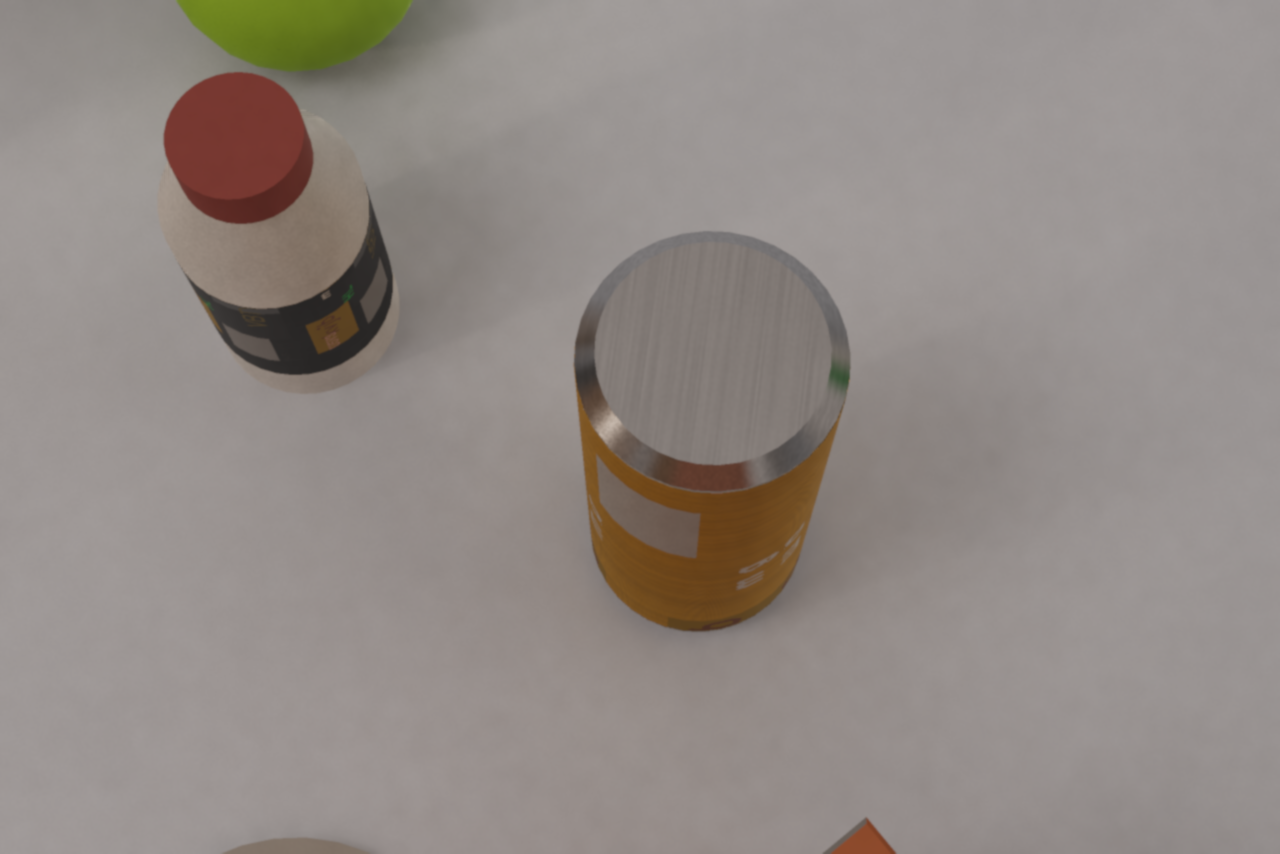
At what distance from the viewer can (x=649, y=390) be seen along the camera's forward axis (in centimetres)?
38.2

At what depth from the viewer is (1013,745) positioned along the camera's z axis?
495 mm

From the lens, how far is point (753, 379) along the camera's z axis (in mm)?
382

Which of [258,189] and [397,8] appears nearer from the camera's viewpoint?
[258,189]

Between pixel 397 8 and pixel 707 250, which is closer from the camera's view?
pixel 707 250

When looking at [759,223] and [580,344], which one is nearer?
[580,344]

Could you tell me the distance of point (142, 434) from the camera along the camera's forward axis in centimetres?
52.0

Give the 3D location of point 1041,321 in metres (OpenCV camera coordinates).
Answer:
(0.105, -0.028, 0.529)

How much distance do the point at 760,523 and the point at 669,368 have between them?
0.045 m

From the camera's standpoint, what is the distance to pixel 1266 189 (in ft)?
1.771

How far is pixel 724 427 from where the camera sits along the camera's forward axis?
1.244 ft

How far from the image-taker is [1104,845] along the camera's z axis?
1.599ft

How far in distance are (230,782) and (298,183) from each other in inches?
5.97

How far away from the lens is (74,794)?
492mm

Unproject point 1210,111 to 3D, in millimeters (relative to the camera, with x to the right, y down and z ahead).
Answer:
(154, -85, 547)

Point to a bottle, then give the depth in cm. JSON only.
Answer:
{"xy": [276, 234], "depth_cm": 44.5}

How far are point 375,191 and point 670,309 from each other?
6.95 inches

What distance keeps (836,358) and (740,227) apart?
158mm
